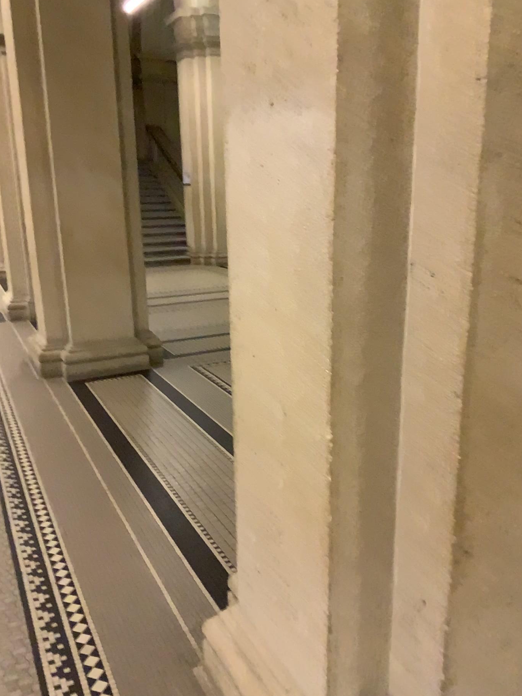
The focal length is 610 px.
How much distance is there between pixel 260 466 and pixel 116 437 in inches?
98.6

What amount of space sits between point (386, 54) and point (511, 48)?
22 cm

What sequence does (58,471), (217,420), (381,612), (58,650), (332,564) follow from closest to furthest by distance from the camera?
(332,564) → (381,612) → (58,650) → (58,471) → (217,420)

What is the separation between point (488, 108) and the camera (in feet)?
3.50

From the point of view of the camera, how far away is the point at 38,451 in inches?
148

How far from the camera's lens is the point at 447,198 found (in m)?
1.16

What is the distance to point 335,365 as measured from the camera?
4.19 ft

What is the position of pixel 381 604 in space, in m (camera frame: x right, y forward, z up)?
(0.29, 1.49, -0.62)

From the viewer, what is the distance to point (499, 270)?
46.1 inches

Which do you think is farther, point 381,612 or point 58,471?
point 58,471

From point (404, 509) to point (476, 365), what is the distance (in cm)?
40

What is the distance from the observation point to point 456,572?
4.33ft

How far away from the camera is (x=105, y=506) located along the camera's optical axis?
3114mm

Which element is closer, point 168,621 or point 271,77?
point 271,77

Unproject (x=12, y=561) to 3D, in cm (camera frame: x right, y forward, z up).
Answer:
(-108, 268, -93)

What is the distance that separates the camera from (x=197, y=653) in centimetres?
211

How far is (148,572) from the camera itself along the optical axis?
8.48 ft

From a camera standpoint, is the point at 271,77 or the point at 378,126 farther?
the point at 271,77

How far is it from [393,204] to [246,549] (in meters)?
1.11

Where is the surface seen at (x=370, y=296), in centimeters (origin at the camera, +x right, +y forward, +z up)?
(23, 127, 11)

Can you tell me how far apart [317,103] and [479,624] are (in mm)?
1181

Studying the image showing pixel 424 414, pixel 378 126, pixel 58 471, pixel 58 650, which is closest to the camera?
pixel 378 126

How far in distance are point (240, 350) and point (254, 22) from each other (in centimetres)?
80
